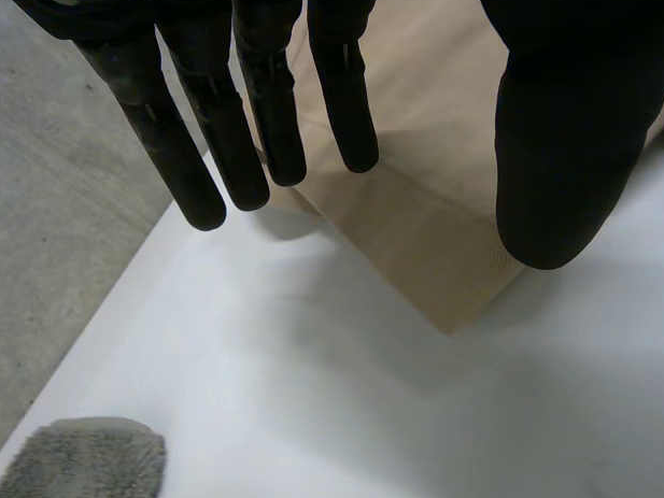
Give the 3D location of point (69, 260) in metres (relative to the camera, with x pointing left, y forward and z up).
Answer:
(0.297, 0.477, -0.013)

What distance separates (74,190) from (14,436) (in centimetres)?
26.4

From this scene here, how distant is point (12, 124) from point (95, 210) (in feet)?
0.385

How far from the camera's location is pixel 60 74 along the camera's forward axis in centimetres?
48.7

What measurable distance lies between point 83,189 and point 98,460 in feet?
1.264

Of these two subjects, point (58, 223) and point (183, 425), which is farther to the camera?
point (58, 223)

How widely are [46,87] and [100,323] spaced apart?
0.899 feet

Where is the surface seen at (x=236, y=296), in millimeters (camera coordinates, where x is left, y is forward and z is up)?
(58, 257, -29)

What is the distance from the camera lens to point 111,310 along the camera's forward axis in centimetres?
44.2

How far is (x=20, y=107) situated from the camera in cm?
46.0

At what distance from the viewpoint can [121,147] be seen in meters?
0.524

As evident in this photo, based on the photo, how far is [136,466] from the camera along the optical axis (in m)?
0.188

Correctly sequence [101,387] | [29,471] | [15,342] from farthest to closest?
[15,342] > [101,387] > [29,471]

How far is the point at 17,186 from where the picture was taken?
45.1cm

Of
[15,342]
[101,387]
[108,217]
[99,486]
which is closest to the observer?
[99,486]

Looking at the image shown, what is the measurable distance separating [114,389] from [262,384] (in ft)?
0.568

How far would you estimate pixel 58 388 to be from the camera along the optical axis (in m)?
0.413

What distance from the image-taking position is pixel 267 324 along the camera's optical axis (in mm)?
217

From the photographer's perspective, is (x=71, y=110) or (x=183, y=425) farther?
(x=71, y=110)

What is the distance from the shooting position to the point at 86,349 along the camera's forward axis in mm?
424

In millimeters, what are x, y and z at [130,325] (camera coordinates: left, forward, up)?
(173, 363, -66)

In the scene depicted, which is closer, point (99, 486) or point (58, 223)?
point (99, 486)

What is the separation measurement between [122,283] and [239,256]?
261 mm
